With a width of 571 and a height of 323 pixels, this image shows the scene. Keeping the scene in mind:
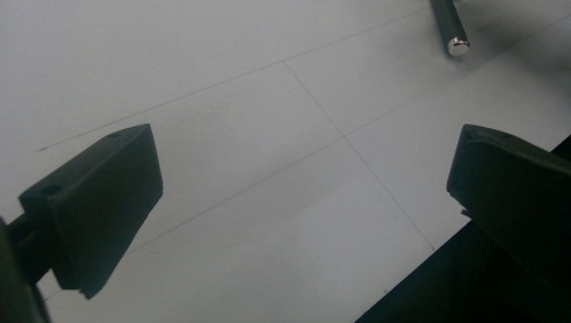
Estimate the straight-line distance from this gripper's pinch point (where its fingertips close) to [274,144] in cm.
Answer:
11.9

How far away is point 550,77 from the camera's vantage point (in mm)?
323

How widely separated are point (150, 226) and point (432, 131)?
0.783ft

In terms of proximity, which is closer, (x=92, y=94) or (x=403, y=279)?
(x=403, y=279)

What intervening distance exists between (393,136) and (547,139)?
16.2cm

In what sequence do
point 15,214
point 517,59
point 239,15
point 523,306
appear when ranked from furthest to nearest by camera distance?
point 517,59 → point 239,15 → point 523,306 → point 15,214

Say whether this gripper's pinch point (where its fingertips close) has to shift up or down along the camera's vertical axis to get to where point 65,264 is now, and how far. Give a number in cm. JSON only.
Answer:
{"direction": "down", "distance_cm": 2.5}

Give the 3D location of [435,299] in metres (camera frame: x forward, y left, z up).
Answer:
(0.192, -0.099, -0.091)

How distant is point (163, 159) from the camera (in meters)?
0.203

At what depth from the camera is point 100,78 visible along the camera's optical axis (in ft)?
0.739

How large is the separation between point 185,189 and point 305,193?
0.083 metres

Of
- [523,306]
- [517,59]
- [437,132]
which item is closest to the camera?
[523,306]

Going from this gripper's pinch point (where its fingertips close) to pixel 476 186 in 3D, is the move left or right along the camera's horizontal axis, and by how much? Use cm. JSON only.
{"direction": "right", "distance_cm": 4.6}

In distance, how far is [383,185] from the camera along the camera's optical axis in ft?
0.741

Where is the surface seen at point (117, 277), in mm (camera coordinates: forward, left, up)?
(166, 96, -66)

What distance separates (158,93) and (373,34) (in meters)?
0.223

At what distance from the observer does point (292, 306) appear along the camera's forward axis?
17.6cm

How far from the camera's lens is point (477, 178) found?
0.077 m

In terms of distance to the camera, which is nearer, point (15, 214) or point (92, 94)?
point (15, 214)

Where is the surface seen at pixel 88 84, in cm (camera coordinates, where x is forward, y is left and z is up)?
(22.1, 15.1, 5.9)

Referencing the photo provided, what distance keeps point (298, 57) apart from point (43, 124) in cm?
20.6

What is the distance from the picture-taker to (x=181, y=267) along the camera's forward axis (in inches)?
6.87

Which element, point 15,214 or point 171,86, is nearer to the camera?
point 15,214

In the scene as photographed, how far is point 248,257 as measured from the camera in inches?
7.24

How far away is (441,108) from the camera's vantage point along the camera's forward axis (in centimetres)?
27.3

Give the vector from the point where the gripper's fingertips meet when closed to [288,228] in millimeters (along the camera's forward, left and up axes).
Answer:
(90, 2, -49)

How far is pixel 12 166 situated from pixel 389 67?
309mm
